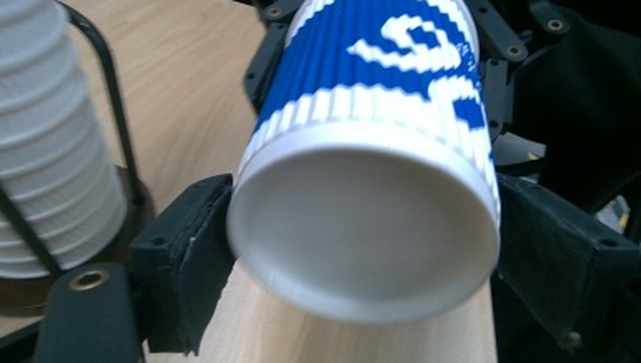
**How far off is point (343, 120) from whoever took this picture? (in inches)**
It's roughly 2.5 inches from the lens.

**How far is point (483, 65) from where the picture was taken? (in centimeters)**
That's 13.0 centimeters.

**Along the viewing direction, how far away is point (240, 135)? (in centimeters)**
Looks like 31.7 centimeters.

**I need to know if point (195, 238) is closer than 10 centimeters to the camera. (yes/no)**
yes

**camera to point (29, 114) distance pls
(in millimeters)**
136 millimeters or so.

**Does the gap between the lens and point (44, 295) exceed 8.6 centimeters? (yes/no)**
yes

